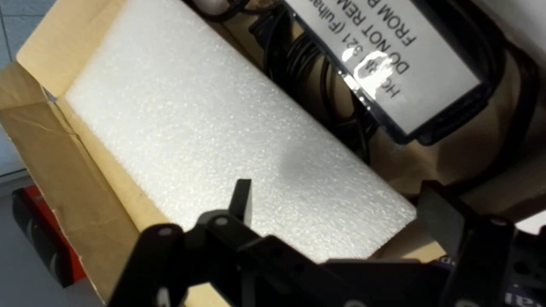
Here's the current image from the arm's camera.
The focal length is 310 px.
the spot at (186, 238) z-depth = 11 centimeters
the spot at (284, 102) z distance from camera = 19 centimeters
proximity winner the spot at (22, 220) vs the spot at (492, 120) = the spot at (492, 120)
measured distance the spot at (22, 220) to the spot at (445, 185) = 228 centimeters
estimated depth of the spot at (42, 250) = 170 centimeters
